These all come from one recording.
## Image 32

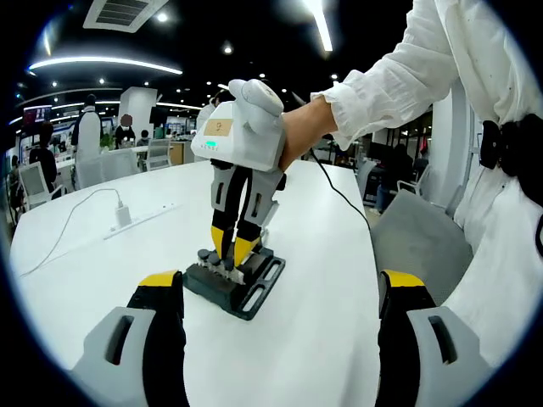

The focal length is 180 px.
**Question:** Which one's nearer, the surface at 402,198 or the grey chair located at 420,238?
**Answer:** The grey chair located at 420,238.

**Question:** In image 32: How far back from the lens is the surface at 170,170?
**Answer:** Approximately 96.2 cm.

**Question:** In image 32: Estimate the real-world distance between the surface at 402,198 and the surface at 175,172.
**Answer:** Approximately 109.9 cm.

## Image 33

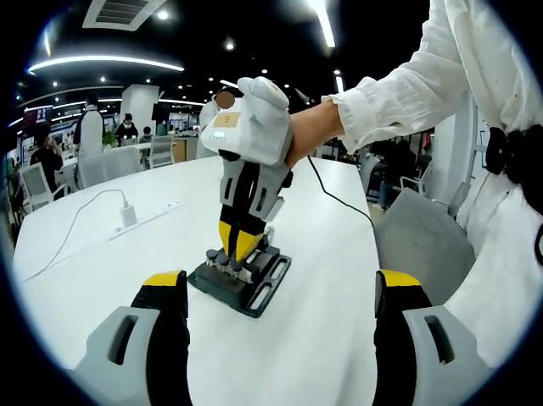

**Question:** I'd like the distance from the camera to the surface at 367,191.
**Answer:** Approximately 283.4 cm.

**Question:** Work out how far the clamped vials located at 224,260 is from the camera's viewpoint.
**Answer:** Approximately 22.8 cm.

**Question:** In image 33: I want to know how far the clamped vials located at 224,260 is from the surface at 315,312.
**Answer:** Approximately 15.4 cm.

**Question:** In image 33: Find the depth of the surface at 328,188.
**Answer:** Approximately 84.6 cm.

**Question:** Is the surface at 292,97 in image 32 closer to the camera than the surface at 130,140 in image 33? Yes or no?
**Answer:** Yes.

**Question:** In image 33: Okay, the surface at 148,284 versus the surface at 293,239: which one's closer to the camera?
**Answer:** The surface at 148,284.

